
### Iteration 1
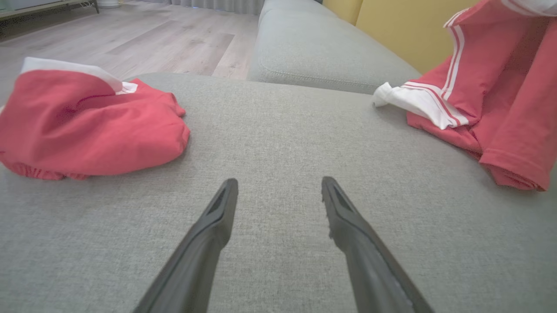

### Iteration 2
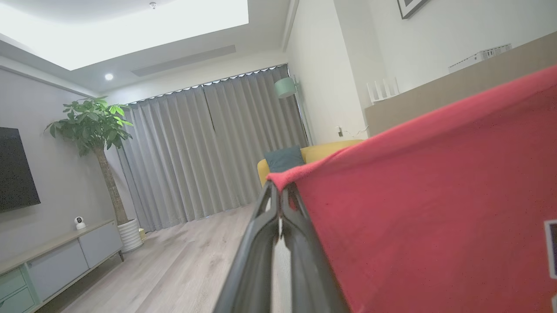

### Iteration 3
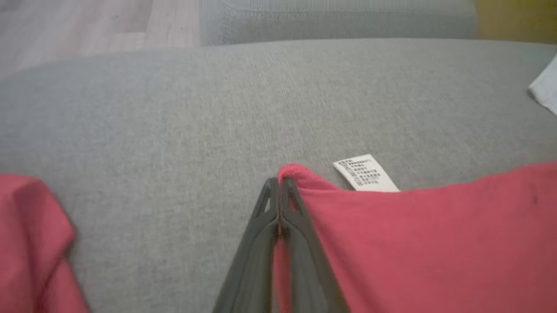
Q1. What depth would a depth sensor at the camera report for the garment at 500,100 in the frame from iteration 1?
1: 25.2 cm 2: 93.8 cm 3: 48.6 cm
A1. 1

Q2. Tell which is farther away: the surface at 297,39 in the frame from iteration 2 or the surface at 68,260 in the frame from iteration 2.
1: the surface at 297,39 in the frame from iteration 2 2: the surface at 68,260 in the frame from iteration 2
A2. 1

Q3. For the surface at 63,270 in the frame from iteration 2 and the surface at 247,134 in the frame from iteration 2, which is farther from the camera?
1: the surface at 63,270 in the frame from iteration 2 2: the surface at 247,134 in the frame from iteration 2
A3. 2

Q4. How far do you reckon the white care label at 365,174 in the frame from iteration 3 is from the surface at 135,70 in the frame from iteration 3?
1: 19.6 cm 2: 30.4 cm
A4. 1

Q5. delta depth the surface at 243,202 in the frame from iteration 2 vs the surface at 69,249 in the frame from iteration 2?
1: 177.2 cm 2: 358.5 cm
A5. 1

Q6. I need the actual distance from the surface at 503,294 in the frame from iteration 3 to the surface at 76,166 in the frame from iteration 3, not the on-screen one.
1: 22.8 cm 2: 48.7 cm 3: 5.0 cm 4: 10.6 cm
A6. 1

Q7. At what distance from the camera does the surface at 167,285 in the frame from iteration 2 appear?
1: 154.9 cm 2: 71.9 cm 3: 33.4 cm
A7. 1

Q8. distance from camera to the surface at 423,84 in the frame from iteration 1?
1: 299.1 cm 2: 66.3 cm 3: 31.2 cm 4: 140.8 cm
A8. 3

